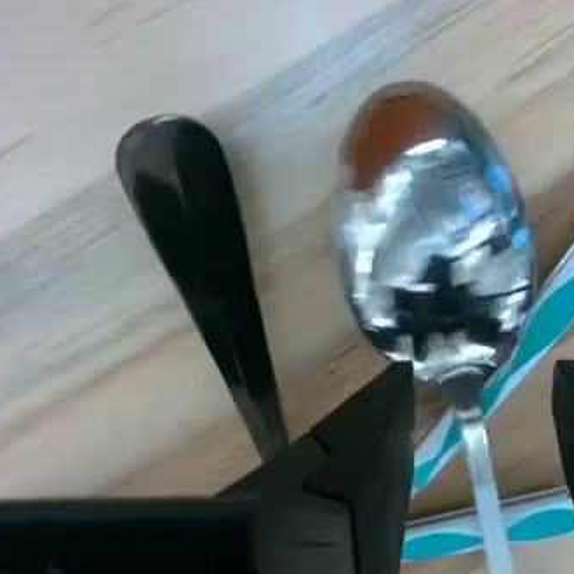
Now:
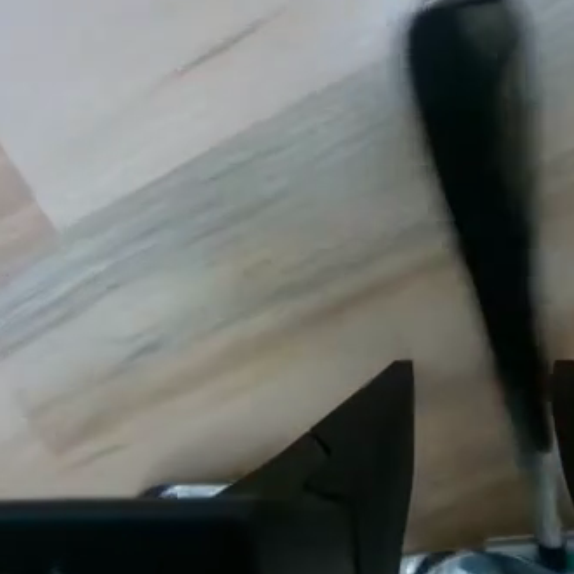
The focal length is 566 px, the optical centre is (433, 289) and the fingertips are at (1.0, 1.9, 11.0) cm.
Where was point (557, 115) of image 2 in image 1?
[271, 200]
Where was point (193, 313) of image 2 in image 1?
out of view
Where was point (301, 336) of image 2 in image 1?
[72, 404]
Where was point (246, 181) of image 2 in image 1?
[9, 277]
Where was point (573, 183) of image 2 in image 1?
[291, 253]
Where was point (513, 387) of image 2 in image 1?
[271, 424]
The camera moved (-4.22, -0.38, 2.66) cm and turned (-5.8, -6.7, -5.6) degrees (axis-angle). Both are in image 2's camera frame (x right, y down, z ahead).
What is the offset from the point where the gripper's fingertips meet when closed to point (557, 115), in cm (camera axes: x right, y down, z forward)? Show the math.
Same point in image 1: (271, 200)
Lens distortion: small
With the camera's turn undone = (271, 200) rotated by (5.8, 6.7, 5.6) degrees = (350, 131)
Parallax in x = 350 - 557 = -207 px
Pixels from centre = 350 - 433 = -83 px
Depth = (focal length * move right - pixels from centre * move ahead) / parallax = (566 * (-4.22) - (-83) * 2.66) / (-207) = (-2388.52 - (-220.78)) / (-207) = -2167.74 / (-207) = 10.5 cm
Right of the camera = (x - centre x) * depth / focal length = (557 - 433) * 10.5 / 566 = 2.3 cm
Down from the camera = (y - centre y) * depth / focal length = (115 - 289) * 10.5 / 566 = -3.2 cm
From the fingertips = (right, down, depth) - fingertips = (2.3, -3.2, 10.5) - (1.0, 1.9, 11.0) = (1.3, -5.1, -0.5) cm
Between the fingers? no
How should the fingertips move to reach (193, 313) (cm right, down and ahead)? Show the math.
Same point in image 1: out of view, so can't triangulate
Depth by eye ~ 11.2 cm
Right of the camera = (x - centre x) * depth / focal length = (193 - 433) * 11.2 / 566 = -4.7 cm
Down from the camera = (y - centre y) * depth / focal length = (313 - 289) * 11.2 / 566 = 0.5 cm
From the fingertips = (right, down, depth) - fingertips = (-4.7, 0.5, 11.2) - (1.0, 1.9, 11.0) = (-5.7, -1.4, 0.2) cm
Between the fingers? no
